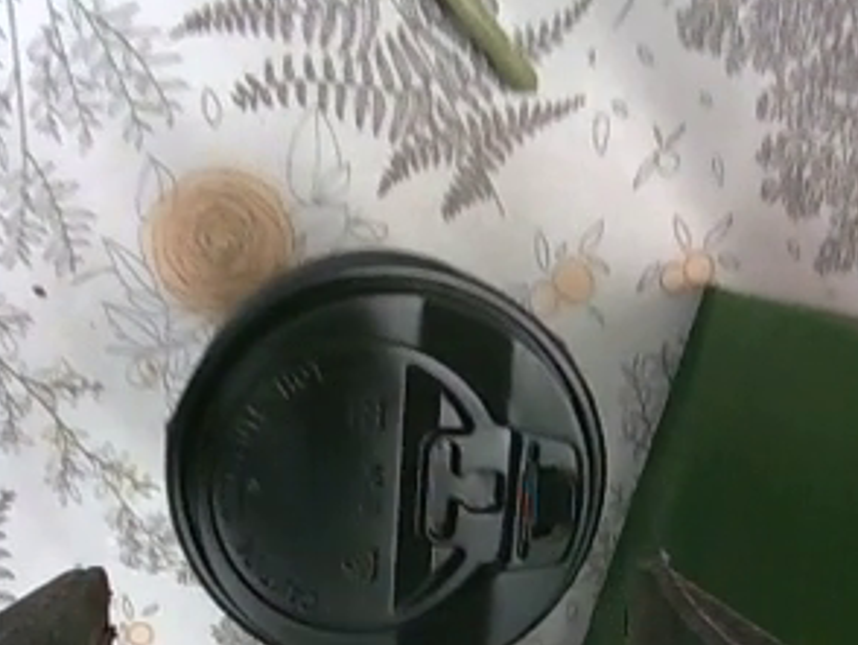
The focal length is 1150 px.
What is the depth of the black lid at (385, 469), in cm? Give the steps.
True span ≈ 8.5 cm
Opposite edges: (193, 373), (579, 567)
Span in pixels = √((579 − 193)² + (567 − 373)²) = 432 px
Distance = focal length × true span ÷ span in pixels = 1150 × 8.5 ÷ 432 = 22.6 cm
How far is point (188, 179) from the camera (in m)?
0.305
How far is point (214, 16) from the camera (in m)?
0.295
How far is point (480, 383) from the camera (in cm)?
22.0
